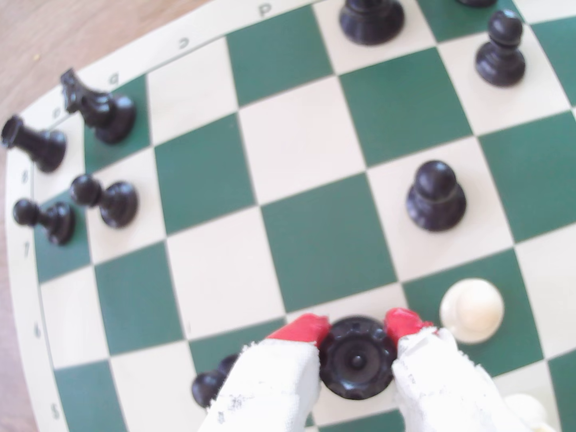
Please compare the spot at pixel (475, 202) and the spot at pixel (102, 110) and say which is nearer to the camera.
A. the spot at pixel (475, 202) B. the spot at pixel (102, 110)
A
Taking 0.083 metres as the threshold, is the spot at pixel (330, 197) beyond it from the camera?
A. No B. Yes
B
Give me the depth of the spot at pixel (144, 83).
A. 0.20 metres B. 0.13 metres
A
